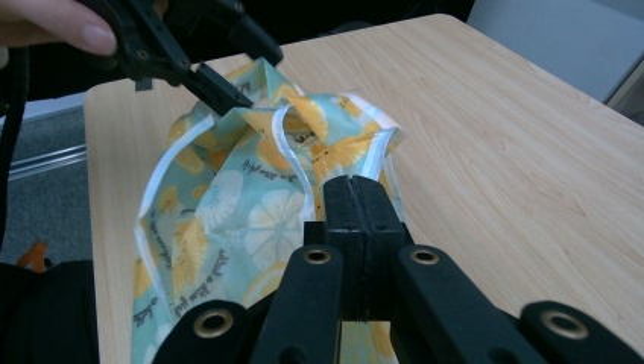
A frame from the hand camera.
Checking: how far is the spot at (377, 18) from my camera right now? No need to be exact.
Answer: Approx. 54 inches
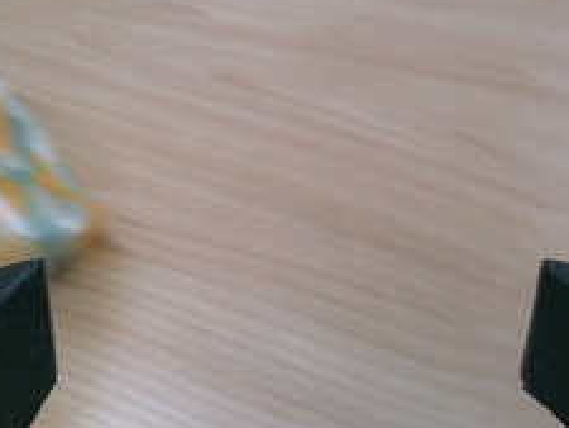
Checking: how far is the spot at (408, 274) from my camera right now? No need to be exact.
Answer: Approx. 8 inches
